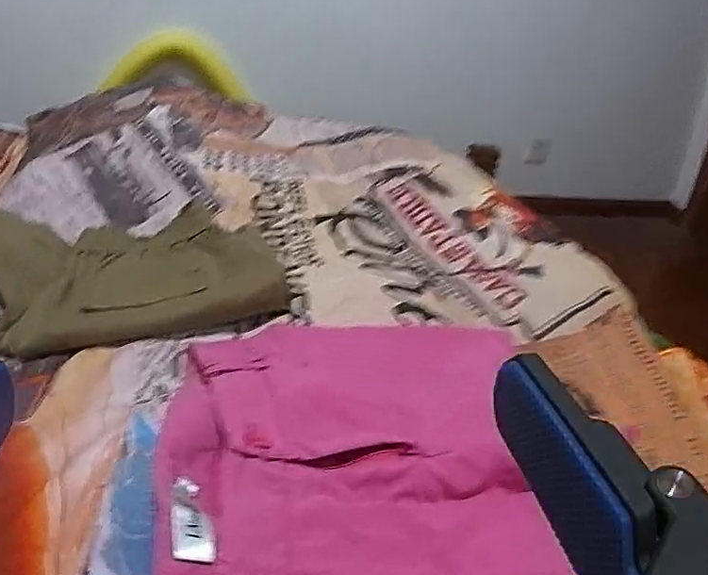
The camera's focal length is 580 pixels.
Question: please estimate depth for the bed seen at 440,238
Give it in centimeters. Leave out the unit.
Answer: 72.9

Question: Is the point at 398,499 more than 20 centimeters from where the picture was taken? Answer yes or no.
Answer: yes

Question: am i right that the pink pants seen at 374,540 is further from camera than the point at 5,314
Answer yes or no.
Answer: no

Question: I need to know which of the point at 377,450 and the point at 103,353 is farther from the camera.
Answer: point at 103,353

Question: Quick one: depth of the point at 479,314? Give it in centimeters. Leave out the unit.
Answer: 62.4

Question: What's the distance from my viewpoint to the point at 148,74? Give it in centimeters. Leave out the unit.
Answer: 147.4

